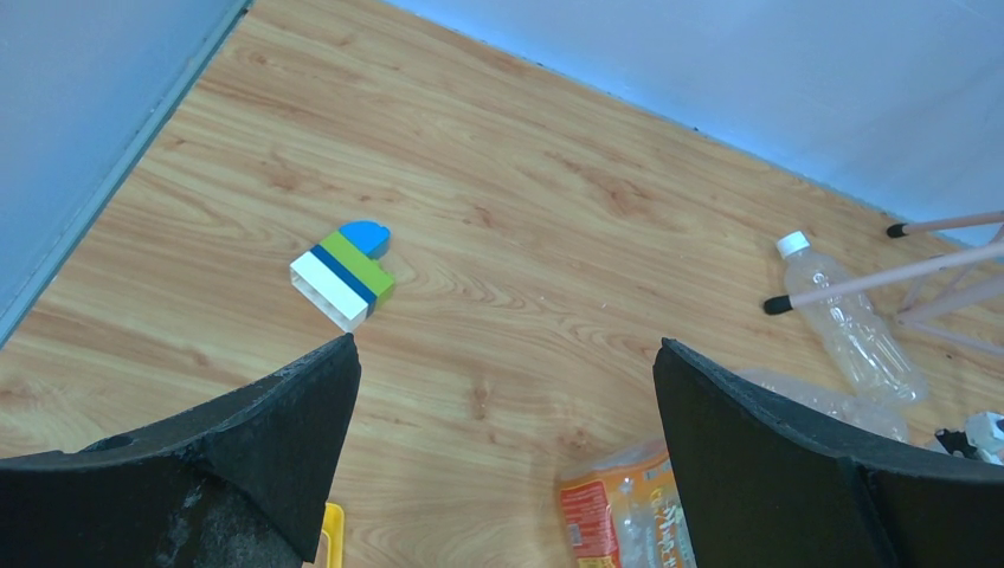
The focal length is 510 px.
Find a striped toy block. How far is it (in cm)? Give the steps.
Position in the image: (340, 277)
Edge pixels: (315, 305), (388, 232)
Size in the image = √((388 − 315)² + (305 − 232)²) = 103 px
True size ≈ 8.2 cm
Distance from the camera = focal length × true size ÷ size in the image = 510 × 8.2 ÷ 103 = 40.6 cm
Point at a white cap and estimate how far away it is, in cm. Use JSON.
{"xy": [792, 243], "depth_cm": 57.2}
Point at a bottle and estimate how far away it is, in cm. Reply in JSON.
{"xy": [862, 348], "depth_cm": 52.9}
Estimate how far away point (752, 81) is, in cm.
61.5
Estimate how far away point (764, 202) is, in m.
0.65
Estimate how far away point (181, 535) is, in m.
0.07
